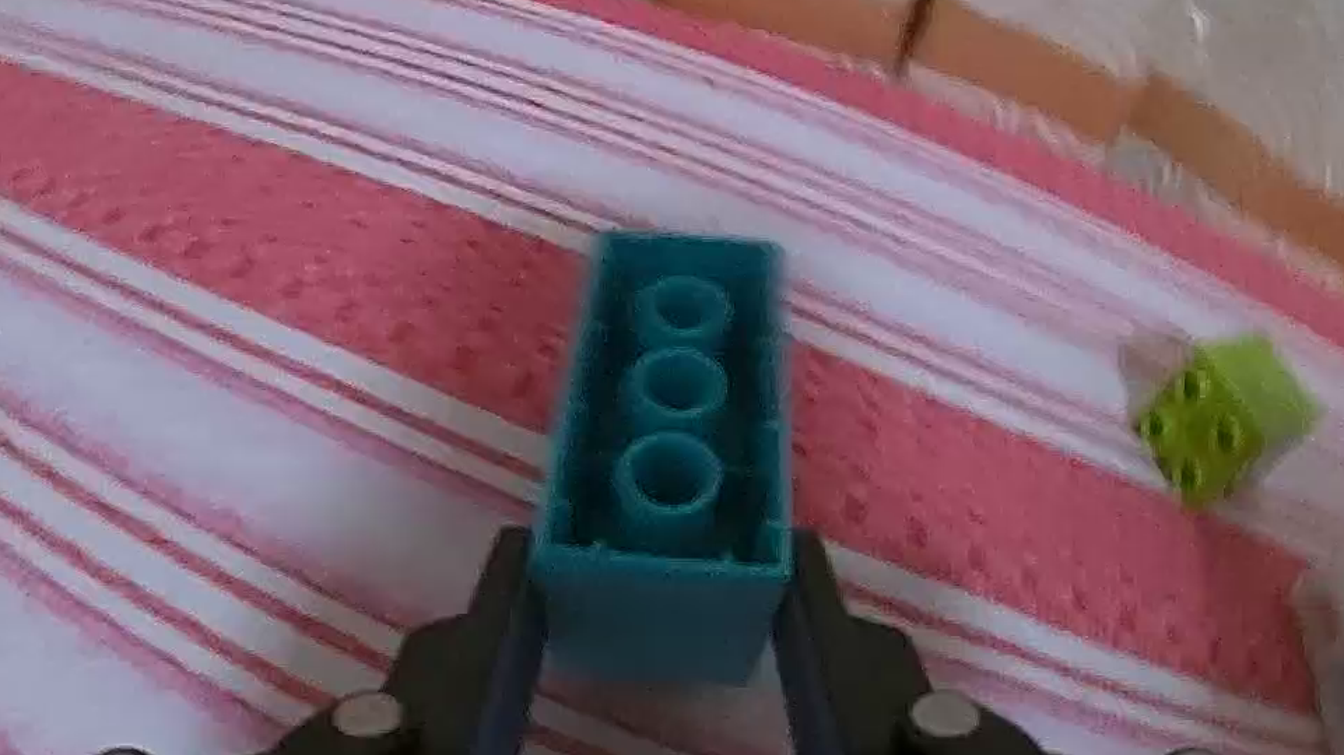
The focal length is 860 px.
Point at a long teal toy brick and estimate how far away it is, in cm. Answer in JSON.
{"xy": [660, 541], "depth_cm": 10.4}
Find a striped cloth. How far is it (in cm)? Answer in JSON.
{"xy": [101, 351], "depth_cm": 14.9}
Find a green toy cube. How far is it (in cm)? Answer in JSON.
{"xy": [1235, 401], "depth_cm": 17.3}
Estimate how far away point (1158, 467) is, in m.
0.194
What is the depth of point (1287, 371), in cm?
18.6
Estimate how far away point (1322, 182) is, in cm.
27.4
